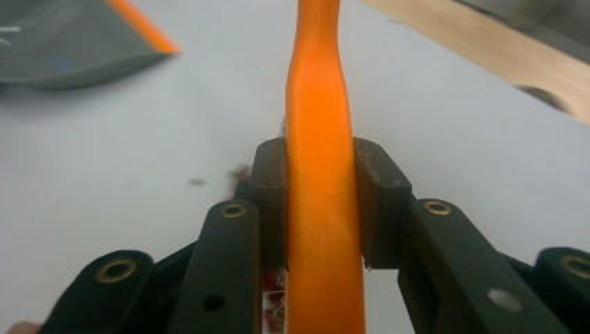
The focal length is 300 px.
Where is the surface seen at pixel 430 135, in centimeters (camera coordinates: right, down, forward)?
(10.9, -2.5, 24.1)

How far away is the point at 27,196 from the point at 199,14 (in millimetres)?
228

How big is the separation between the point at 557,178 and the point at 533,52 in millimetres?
163

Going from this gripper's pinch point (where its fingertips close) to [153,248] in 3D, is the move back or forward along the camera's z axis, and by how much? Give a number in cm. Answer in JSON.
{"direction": "forward", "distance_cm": 8.9}

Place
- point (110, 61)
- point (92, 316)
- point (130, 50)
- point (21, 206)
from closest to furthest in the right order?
point (92, 316) → point (21, 206) → point (110, 61) → point (130, 50)

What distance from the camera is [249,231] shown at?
2.58 inches

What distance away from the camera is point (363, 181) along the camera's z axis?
0.09m

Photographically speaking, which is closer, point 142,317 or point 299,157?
point 142,317

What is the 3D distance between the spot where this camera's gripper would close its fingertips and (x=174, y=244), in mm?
135

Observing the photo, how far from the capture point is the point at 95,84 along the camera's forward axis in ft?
0.88

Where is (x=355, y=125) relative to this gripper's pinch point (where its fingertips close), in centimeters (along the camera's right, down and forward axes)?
(4.1, -4.0, 13.4)

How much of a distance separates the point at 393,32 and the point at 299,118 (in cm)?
26.0

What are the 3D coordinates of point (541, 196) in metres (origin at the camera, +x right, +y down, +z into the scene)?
(0.177, 0.022, 0.214)

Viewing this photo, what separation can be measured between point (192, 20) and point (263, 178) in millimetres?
297

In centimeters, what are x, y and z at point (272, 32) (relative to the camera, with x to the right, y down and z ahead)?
(-2.2, -13.4, 30.1)

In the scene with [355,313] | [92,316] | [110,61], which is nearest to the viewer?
[92,316]

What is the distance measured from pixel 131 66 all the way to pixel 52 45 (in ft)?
0.32

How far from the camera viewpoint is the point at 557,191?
8.51 inches

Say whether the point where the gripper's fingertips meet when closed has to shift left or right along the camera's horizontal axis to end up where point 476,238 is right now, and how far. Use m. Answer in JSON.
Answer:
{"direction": "right", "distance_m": 0.029}

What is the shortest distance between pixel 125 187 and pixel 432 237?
0.731 ft

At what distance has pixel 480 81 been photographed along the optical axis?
26.7cm

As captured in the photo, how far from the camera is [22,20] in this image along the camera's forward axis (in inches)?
11.89

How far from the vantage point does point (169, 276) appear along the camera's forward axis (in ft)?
0.22

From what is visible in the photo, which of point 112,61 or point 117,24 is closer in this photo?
point 112,61

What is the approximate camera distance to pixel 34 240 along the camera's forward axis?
0.678 feet

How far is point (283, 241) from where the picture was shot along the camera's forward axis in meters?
0.08
